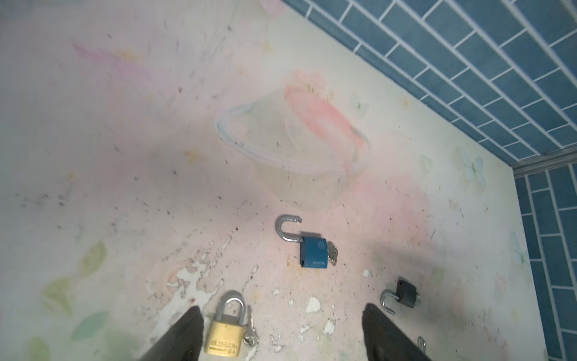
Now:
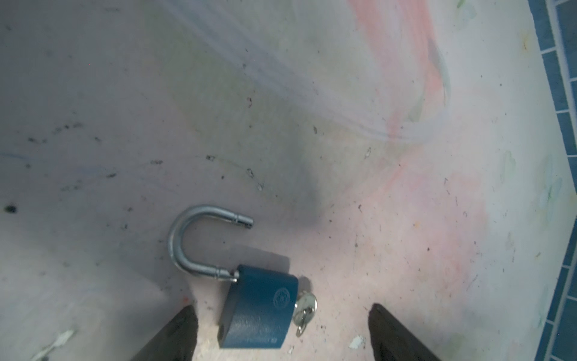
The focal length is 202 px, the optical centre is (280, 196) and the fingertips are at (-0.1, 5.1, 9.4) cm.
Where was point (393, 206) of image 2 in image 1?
[360, 201]
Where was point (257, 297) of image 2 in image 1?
[311, 245]
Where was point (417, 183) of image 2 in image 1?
[369, 187]
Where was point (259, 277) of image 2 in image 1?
[310, 238]
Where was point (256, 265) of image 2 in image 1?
[308, 236]
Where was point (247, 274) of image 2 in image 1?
[305, 237]
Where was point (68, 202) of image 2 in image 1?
[248, 224]
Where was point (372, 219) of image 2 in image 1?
[351, 209]
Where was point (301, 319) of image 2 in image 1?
[332, 256]
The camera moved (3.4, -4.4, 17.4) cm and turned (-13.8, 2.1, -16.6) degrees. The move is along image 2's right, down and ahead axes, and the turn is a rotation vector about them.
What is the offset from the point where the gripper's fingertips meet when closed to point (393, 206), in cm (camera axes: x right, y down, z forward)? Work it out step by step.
Same point in image 1: (360, 201)
Lens distortion: small
With the camera's turn undone = (360, 201) rotated by (13.8, -2.1, 16.6) degrees = (355, 174)
Shift in x = 355 − 393 = -38 px
Pixels from centre = 355 − 280 = 75 px
Depth = (focal length × move right − pixels from centre × move ahead) / shift = (202 × 3.4 − 75 × 17.4) / (-38) = (686.8 − 1305) / (-38) = -618.2 / (-38) = 16.3 cm
Right of the camera = (x − centre x) × depth / focal length = (393 − 280) × 16.3 / 202 = 9.1 cm
Down from the camera = (y − centre y) × depth / focal length = (206 − 196) × 16.3 / 202 = 0.8 cm
From the fingertips = (right, down, depth) − fingertips = (9.1, 0.8, 16.3) − (-0.1, 5.1, 9.4) = (9.2, -4.3, 6.9) cm
Between the fingers? no
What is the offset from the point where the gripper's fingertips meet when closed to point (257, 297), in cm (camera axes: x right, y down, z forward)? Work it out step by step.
Same point in image 1: (311, 245)
Lens distortion: small
With the camera's turn undone = (311, 245) rotated by (13.8, -2.1, 16.6) degrees = (295, 201)
Shift in y = 201 − 297 = -96 px
Pixels from centre = 201 − 196 = 5 px
Depth = (focal length × move down − pixels from centre × move ahead) / shift = (202 × (-4.4) − 5 × 17.4) / (-96) = (-888.8 − 87) / (-96) = -975.8 / (-96) = 10.2 cm
Right of the camera ≈ -1.2 cm
Down from the camera ≈ 4.7 cm
From the fingertips = (right, down, depth) − fingertips = (-1.2, 4.7, 10.2) − (-0.1, 5.1, 9.4) = (-1.1, -0.4, 0.8) cm
Between the fingers? maybe
